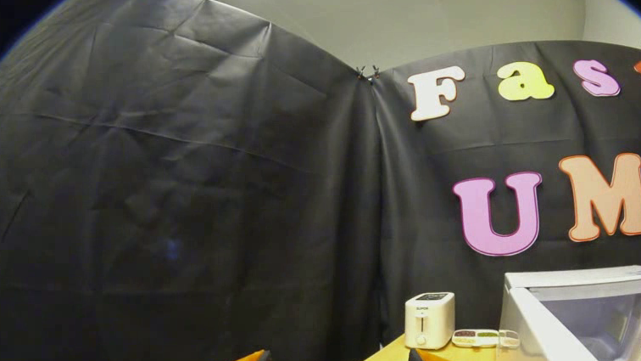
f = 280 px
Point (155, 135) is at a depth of 50.6 centimeters.
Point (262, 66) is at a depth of 80.2 centimeters.
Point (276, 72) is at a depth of 84.6 centimeters.
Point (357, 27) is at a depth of 163.7 centimeters.
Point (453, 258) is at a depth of 83.1 centimeters.
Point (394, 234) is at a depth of 99.8 centimeters.
